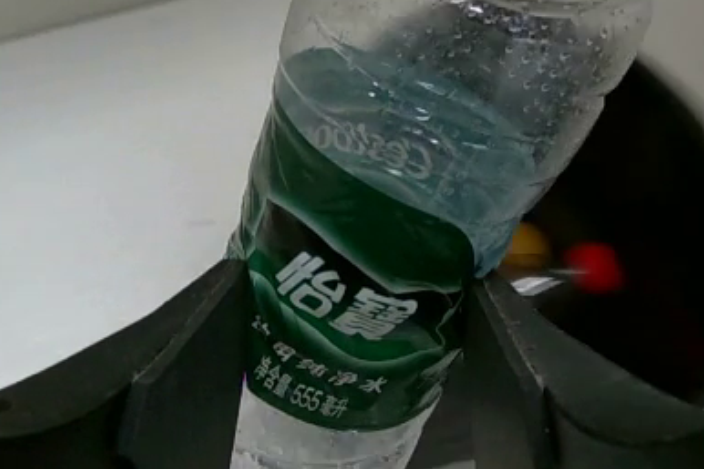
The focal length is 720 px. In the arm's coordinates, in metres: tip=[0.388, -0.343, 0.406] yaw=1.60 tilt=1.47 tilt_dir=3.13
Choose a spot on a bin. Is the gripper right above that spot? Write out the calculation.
Bin: pixel (690, 302)
Where the gripper would land: (356, 279)
Offset right in the picture ≈ 0.253 m
Offset up in the picture ≈ 0.104 m, after correcting for the viewing angle (in raw pixels, the point is below the landing spot)
Picture right, in the arm's axes = (cos(yaw), sin(yaw)) = (cos(1.60), sin(1.60)) = (-0.029, 1.000)
Picture up, in the arm's axes = (-sin(yaw), cos(yaw)) = (-1.000, -0.029)
Move = offset right × picture right + offset up × picture up = 0.253 × (-0.029, 1.000) + 0.104 × (-1.000, -0.029) = (-0.111, 0.250) m
New position = tip + move = (0.388, -0.343) + (-0.111, 0.250) = (0.277, -0.093) m
Length of the move = √((-0.111)² + 0.250²) = 0.274 m
Lined up (within 0.02 m)? 0.274 ≥ 0.02, so no
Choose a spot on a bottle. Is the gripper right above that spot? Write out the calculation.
Bottle: pixel (367, 312)
Where the gripper would land: (356, 279)
Offset right in the picture ≈ -0.002 m
Offset up in the picture ≈ -0.014 m
Picture right, in the arm's axes = (cos(yaw), sin(yaw)) = (cos(1.60), sin(1.60)) = (-0.029, 1.000)
Picture up, in the arm's axes = (-sin(yaw), cos(yaw)) = (-1.000, -0.029)
Move = offset right × picture right + offset up × picture up = -0.002 × (-0.029, 1.000) + (-0.014) × (-1.000, -0.029) = (0.014, -0.002) m
New position = tip + move = (0.388, -0.343) + (0.014, -0.002) = (0.402, -0.345) m
Length of the move = √(0.014² + (-0.002)²) = 0.014 m
Lined up (within 0.02 m)? 0.014 < 0.02, so yes
